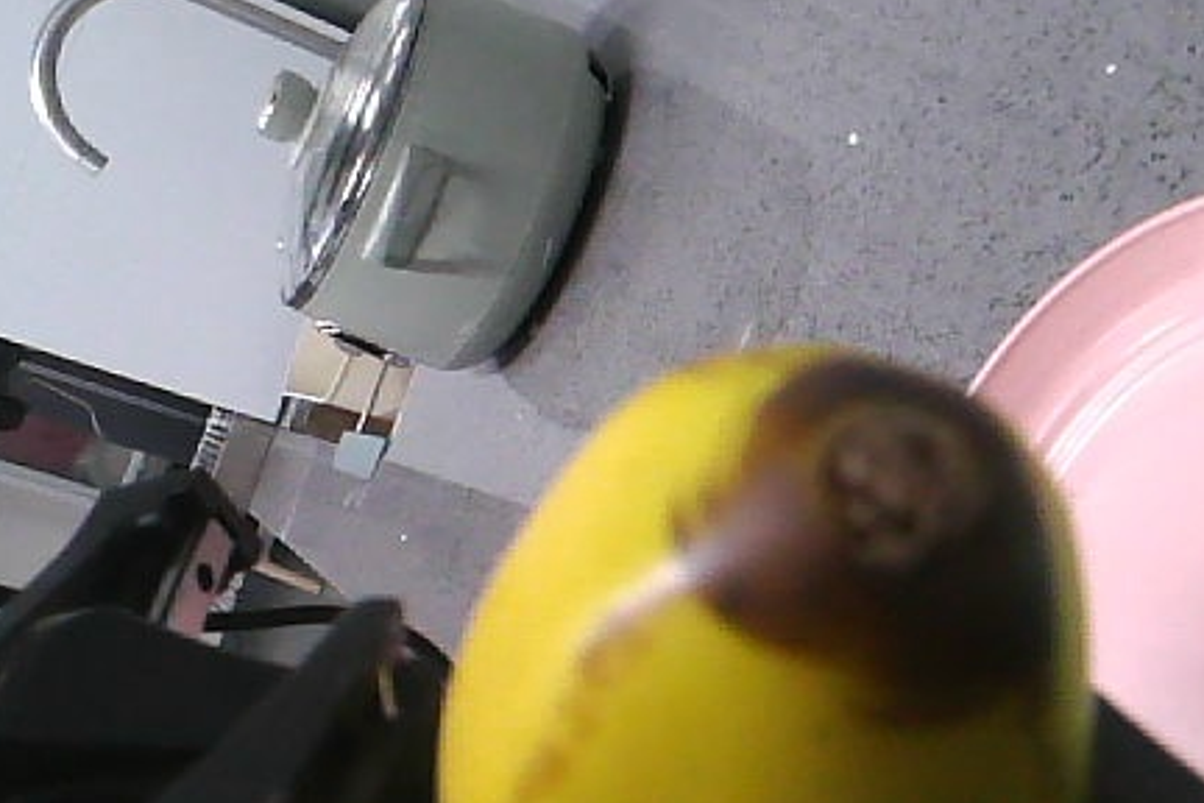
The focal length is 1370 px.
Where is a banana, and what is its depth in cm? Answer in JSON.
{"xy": [767, 726], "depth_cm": 6.3}
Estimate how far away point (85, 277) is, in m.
1.62
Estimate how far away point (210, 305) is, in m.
1.65
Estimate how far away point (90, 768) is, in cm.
15.8
